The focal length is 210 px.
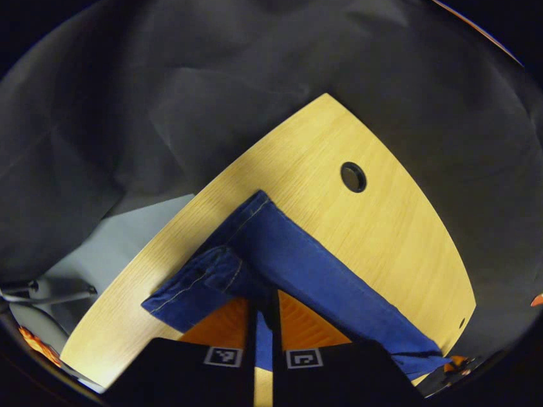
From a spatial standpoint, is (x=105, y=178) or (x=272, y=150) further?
(x=105, y=178)

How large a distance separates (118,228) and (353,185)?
0.995 m

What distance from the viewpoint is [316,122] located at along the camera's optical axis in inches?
13.86

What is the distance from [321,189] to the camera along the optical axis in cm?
30.6

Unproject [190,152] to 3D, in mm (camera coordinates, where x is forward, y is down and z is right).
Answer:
(604, -184, -256)

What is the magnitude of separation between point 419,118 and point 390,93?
77 mm

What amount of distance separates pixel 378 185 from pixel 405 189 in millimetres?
104

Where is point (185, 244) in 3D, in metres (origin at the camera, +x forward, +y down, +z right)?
(0.212, 0.052, -0.097)

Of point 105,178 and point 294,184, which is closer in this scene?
point 294,184

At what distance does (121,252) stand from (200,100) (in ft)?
2.754

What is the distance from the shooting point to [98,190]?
0.536 meters

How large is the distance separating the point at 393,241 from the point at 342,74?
379mm

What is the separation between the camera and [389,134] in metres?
0.376

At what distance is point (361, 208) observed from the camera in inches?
12.89

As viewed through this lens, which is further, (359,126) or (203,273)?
(359,126)

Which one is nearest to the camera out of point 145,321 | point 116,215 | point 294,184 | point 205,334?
point 205,334

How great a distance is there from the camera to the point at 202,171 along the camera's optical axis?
69.5cm

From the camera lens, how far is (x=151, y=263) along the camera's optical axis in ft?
0.626

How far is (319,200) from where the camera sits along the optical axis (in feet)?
0.980

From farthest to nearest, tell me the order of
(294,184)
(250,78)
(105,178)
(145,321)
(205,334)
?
1. (105,178)
2. (250,78)
3. (294,184)
4. (145,321)
5. (205,334)

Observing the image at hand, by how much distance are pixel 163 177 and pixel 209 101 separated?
1.522ft

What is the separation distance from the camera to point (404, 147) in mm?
372

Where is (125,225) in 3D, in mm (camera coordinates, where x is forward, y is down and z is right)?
(805, 116, -701)
